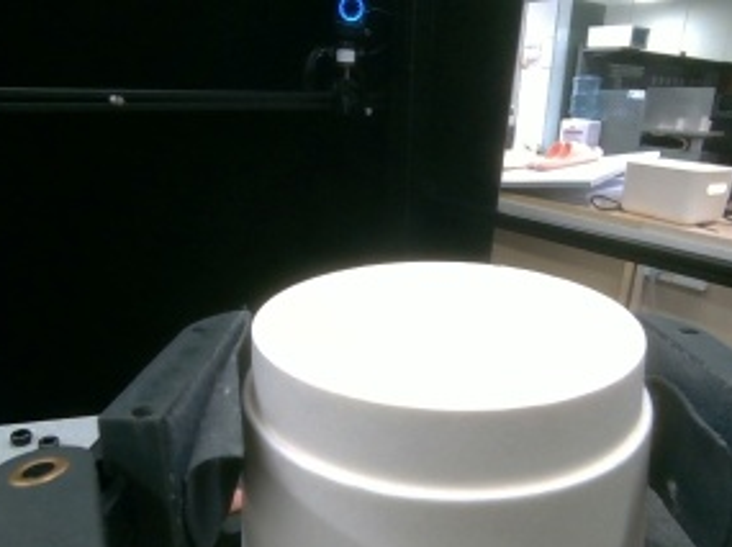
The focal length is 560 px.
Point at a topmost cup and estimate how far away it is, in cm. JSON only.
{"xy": [448, 425], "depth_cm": 6.4}
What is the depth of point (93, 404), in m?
1.202
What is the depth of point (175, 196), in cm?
116.5
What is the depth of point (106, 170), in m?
1.061
